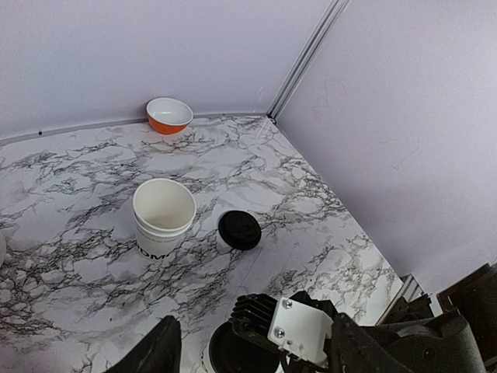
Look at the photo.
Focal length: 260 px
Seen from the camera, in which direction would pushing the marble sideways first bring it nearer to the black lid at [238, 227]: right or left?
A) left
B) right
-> B
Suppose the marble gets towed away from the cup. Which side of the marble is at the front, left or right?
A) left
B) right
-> A
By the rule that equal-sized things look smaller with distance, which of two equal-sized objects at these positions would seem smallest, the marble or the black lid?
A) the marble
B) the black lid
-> B
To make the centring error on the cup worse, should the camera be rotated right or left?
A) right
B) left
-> A
